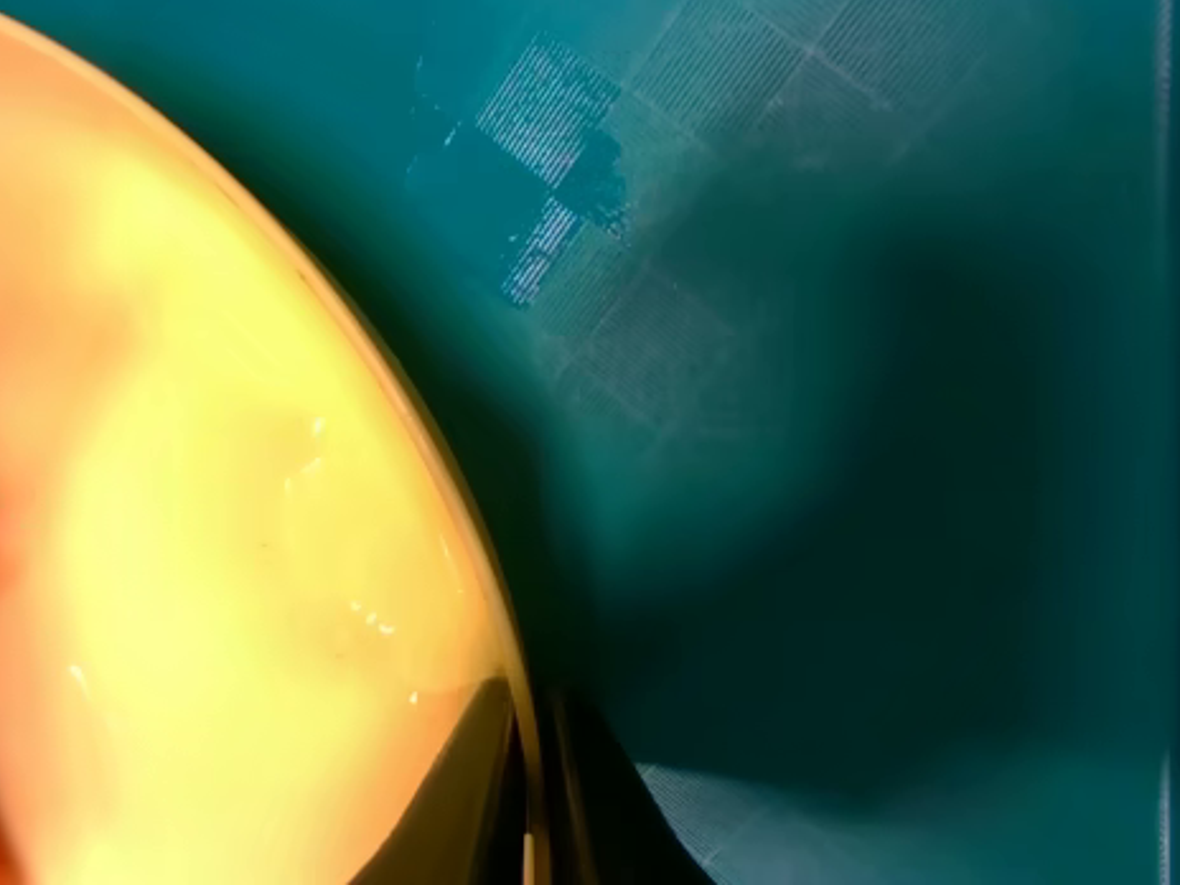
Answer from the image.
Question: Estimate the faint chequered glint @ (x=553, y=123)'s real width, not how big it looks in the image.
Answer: 1.0 centimeters

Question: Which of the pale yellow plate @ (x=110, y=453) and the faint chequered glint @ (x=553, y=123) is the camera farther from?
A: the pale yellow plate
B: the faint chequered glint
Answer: A

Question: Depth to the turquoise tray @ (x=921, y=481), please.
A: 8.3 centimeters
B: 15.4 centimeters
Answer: A

